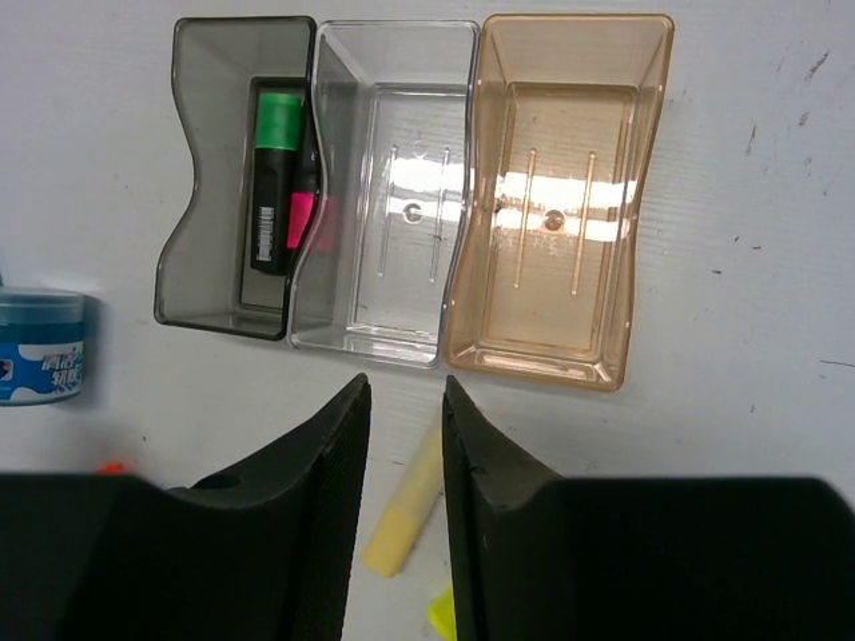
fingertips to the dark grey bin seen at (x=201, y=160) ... 22.2 cm
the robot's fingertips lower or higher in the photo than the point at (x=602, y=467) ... higher
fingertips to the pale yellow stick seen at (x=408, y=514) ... 18.1 cm
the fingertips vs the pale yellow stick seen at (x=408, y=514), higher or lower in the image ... higher
